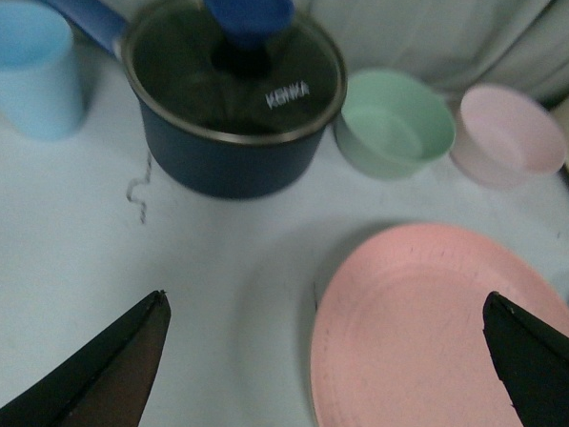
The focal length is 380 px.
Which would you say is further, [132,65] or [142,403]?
[132,65]

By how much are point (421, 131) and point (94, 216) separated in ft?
1.06

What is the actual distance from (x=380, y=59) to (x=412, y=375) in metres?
0.30

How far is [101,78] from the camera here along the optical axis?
372 mm

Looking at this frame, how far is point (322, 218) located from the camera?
0.34m

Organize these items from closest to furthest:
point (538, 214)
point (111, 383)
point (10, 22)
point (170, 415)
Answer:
1. point (111, 383)
2. point (170, 415)
3. point (10, 22)
4. point (538, 214)

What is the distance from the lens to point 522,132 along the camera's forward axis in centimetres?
42.8

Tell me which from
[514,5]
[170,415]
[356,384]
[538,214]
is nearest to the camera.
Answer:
[170,415]

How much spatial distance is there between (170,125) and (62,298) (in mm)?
140

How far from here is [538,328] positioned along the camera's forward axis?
0.275 feet

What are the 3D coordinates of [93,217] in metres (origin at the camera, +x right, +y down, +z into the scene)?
(-0.148, 0.003, 0.295)

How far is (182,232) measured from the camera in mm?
303

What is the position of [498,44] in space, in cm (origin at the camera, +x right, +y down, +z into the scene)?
(21.4, -16.9, 37.6)

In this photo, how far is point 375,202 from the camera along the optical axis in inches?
14.11

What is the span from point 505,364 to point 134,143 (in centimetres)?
32.7

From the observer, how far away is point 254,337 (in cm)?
27.0

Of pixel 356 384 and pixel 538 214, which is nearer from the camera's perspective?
pixel 356 384

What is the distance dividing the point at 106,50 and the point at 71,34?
0.082ft

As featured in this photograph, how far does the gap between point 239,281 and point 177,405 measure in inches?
3.65

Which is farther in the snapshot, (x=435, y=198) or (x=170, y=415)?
(x=435, y=198)

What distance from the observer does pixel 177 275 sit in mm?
283

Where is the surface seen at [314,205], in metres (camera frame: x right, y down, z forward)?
(0.027, -0.007, 0.342)

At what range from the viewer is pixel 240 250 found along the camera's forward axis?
0.30 m
